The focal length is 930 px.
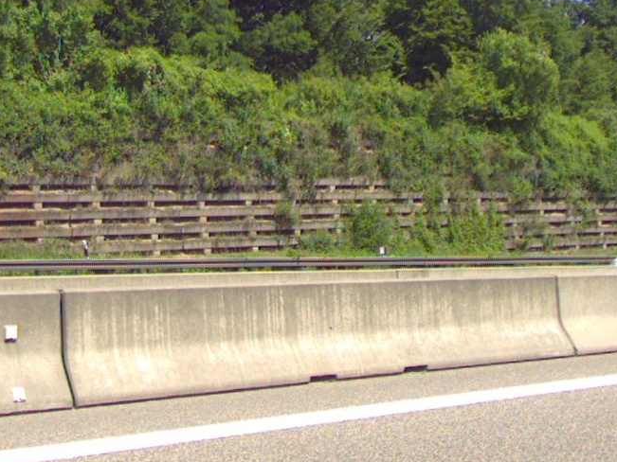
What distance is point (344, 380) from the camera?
7976 mm

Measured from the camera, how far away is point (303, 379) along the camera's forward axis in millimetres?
7930

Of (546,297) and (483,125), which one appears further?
(483,125)

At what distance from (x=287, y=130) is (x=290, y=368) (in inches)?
1290

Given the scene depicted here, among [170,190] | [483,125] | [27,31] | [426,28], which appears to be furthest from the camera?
[426,28]

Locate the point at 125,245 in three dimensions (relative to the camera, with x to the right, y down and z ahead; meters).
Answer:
(-6.15, 0.49, 31.24)

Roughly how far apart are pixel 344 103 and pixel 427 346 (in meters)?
35.3

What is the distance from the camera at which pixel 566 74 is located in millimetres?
86189

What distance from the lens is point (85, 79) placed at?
34.6 metres

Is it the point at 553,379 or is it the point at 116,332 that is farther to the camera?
the point at 553,379

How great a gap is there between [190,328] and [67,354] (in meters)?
1.20

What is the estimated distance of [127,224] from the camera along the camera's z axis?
33.9 metres

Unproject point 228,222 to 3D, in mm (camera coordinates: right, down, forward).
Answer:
(-3198, -295, 37692)

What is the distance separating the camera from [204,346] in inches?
298

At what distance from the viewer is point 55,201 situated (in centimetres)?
3190

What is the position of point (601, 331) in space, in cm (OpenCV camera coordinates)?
(304, 103, 1120)

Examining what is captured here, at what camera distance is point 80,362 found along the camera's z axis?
6.63 meters

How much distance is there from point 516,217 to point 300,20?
28189 mm

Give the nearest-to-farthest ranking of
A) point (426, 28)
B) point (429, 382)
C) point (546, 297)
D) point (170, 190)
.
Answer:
point (429, 382)
point (546, 297)
point (170, 190)
point (426, 28)

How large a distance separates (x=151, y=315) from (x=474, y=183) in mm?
42077

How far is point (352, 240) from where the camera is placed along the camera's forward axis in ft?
132

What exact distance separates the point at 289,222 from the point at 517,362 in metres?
30.3

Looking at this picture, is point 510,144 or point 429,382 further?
point 510,144
